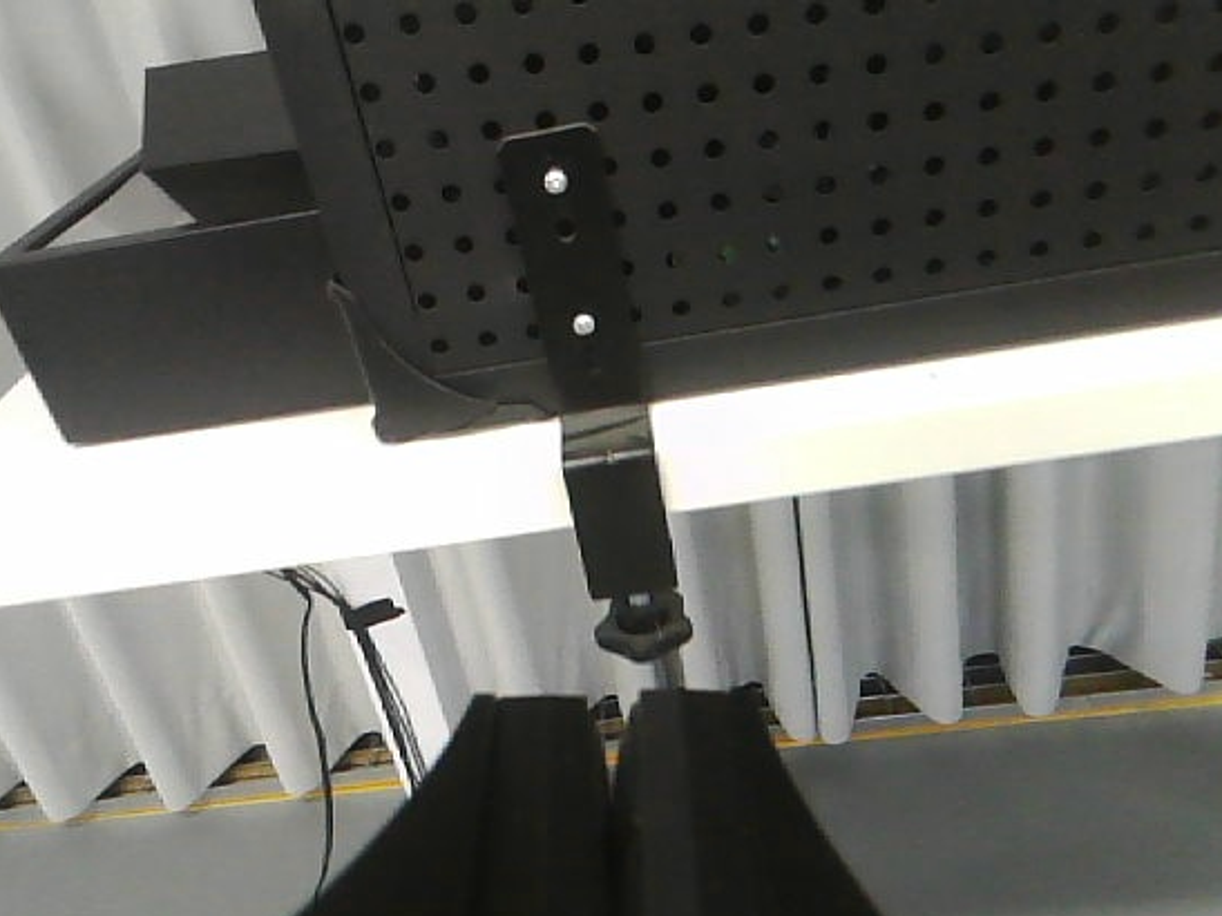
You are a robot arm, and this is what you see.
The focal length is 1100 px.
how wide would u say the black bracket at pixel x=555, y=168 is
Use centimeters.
~2.9cm
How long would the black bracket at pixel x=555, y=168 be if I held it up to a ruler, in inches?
~7.2in
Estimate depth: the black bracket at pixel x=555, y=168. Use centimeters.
~33.2cm
